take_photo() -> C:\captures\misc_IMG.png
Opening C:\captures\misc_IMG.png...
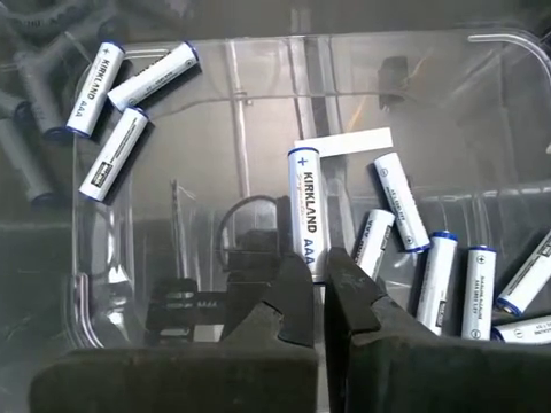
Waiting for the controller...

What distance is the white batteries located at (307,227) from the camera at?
11 cm
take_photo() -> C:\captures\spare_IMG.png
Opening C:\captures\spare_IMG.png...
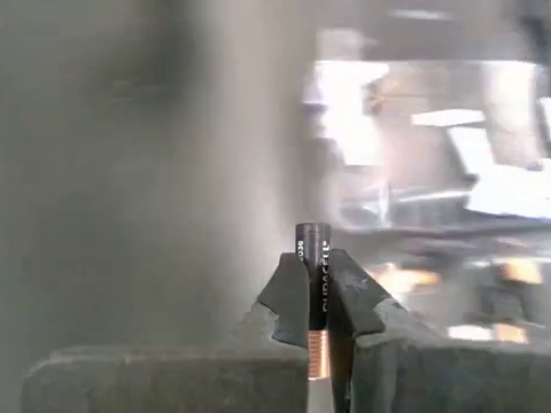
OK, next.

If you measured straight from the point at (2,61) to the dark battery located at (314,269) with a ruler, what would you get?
31 cm
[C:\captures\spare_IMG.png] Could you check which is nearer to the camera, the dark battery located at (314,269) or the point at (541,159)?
the dark battery located at (314,269)
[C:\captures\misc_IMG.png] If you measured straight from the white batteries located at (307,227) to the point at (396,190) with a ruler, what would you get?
7 cm
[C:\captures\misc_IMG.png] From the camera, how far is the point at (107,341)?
15 cm
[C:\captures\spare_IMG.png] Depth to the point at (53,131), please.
27 cm
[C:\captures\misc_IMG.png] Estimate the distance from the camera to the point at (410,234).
15 cm
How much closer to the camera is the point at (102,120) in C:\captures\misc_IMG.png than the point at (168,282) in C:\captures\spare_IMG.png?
10 cm
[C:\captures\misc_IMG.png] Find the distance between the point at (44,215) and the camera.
16 cm
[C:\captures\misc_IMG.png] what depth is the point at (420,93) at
18 cm
